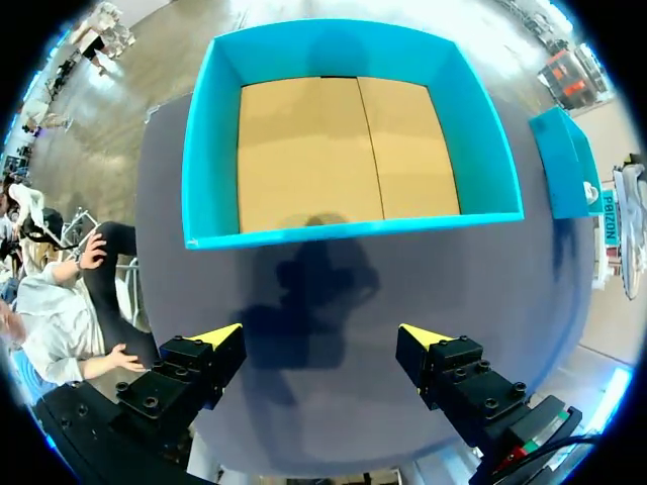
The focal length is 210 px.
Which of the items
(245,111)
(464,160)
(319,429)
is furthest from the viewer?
(319,429)

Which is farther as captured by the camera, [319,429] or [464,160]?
[319,429]

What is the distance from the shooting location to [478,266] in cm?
31.5

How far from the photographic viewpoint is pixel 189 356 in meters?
0.062

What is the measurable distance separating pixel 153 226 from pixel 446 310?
0.540 m

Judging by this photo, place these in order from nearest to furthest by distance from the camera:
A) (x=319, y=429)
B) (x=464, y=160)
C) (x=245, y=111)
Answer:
(x=464, y=160)
(x=245, y=111)
(x=319, y=429)

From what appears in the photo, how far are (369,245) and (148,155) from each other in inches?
17.80

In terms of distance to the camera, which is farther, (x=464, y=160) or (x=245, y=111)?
(x=245, y=111)

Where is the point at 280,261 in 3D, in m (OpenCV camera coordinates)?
(-0.060, 0.020, 0.305)

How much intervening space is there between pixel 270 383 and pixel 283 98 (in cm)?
48.9

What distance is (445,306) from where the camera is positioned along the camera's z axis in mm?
314

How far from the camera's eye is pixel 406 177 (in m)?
0.306

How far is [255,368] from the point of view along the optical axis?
309 mm

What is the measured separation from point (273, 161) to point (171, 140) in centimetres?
22.1

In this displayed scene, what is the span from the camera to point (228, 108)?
0.247 m

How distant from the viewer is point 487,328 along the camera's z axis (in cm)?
32.0

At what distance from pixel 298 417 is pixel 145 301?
372 mm

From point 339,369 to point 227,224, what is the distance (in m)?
0.280

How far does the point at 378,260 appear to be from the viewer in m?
0.309

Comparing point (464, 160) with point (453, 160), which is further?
point (453, 160)

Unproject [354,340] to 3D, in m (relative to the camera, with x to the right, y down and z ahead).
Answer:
(0.051, 0.145, 0.311)

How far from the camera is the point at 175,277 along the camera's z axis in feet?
0.984

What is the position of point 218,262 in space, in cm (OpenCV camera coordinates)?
(-15.8, 2.3, 30.2)
